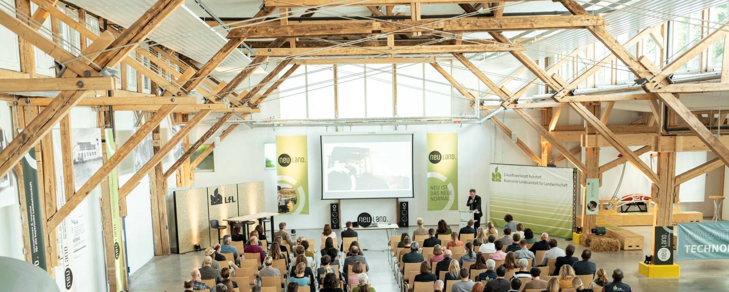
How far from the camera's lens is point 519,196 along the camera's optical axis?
44.3 feet

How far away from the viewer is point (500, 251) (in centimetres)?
805

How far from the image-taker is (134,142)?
27.6 feet

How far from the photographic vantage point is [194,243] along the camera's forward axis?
40.6 feet

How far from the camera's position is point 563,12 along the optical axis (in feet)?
28.9

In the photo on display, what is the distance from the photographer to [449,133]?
1426cm

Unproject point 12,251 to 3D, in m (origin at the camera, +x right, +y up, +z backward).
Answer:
(-4.48, -1.34, -6.52)

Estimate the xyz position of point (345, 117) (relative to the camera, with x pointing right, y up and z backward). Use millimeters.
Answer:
(-516, 776, -14047)

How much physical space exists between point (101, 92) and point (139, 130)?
0.82 metres

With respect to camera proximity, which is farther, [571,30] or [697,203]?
[697,203]

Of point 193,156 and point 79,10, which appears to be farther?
point 193,156

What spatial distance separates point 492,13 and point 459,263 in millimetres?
3910

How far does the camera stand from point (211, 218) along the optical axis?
41.7 feet

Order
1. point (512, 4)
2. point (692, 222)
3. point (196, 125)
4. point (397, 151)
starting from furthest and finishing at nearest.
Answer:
point (397, 151) → point (196, 125) → point (692, 222) → point (512, 4)

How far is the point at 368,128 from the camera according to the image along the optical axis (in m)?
14.8

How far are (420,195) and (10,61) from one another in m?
10.8

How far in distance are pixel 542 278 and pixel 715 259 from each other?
15.6 ft

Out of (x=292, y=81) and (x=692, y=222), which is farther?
(x=292, y=81)

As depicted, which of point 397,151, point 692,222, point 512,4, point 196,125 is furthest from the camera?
point 397,151

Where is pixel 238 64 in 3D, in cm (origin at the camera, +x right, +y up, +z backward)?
(-238, 155, -967)

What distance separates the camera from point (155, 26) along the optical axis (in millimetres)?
4652

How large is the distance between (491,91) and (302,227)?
263 inches

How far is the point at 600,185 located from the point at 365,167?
20.5 ft
